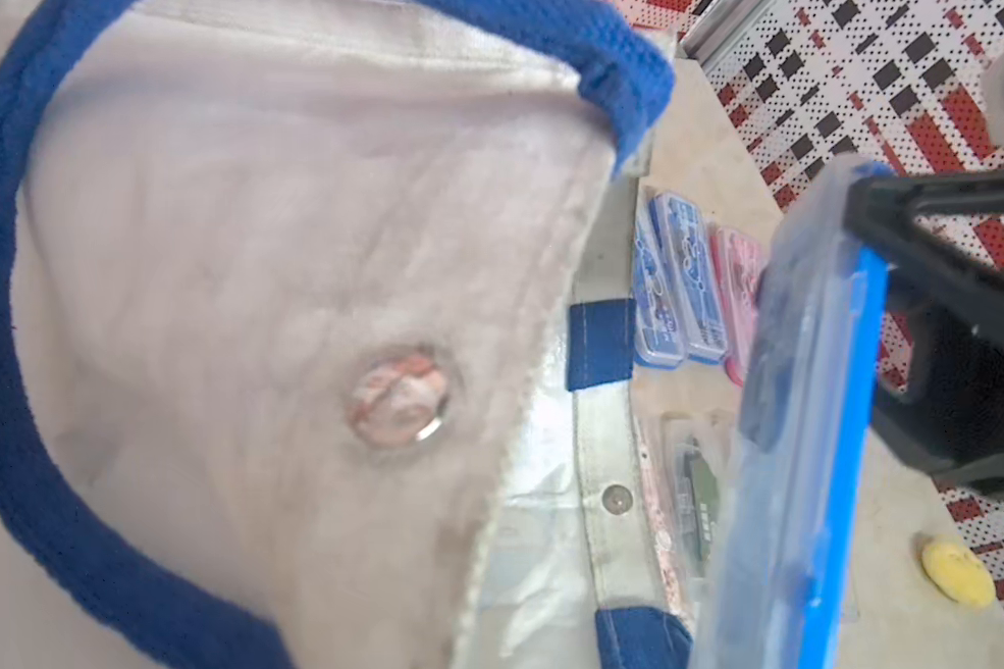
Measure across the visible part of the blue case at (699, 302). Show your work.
True size ≈ 15.8 cm
Opposite edges: (673, 194), (714, 363)
Size in the image = sqrt((714 - 673)^2 + (363 - 194)^2) = 174 px
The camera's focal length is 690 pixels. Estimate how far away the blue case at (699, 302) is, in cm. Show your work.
Distance = focal length * true size / size in the image = 690 * 15.8 / 174 = 62.7 cm
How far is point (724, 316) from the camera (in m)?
0.597
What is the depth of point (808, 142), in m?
0.781
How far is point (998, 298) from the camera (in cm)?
17.2
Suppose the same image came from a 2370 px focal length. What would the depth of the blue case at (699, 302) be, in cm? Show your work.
Distance = focal length * true size / size in the image = 2370 * 15.8 / 174 = 215.2 cm
